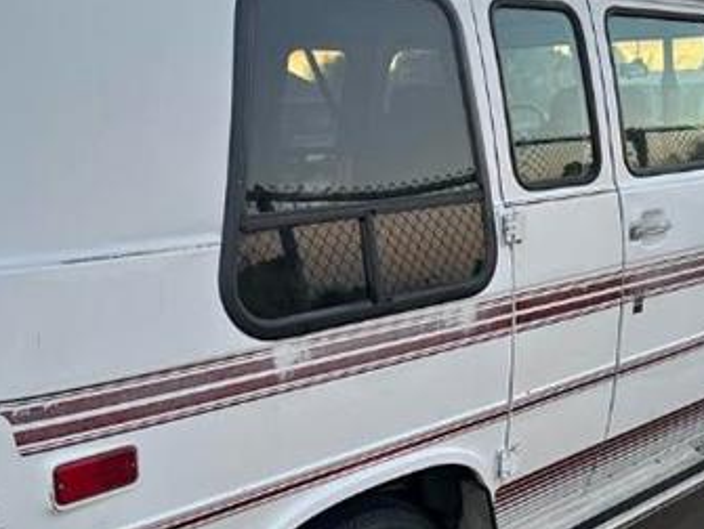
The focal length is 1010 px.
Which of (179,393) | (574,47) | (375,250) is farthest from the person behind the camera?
(574,47)

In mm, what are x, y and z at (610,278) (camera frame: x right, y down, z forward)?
(851, 46, 3321)

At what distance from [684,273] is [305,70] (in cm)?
179

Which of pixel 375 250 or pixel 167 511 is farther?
pixel 375 250

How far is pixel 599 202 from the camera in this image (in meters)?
3.28

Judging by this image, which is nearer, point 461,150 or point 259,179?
point 259,179

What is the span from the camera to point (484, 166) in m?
2.94

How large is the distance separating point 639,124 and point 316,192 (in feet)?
4.91

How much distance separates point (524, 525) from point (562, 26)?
5.35ft

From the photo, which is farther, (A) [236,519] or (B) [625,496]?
(B) [625,496]

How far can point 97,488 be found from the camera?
214cm

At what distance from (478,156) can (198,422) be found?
3.84ft

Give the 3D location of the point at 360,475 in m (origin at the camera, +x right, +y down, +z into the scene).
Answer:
(0.02, 0.56, 2.64)

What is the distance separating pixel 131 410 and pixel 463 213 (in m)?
1.16

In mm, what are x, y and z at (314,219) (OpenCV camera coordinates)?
(-94, -111, 2536)

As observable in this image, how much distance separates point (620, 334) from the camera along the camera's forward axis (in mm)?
3426

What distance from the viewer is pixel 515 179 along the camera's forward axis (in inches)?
119

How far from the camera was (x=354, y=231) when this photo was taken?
2.63 m

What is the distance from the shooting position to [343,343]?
2.57 metres

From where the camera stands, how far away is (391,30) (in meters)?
2.77

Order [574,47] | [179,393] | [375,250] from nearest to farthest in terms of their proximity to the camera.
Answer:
[179,393] → [375,250] → [574,47]

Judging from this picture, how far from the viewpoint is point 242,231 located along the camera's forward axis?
2.40 metres

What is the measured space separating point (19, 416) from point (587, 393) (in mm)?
1969
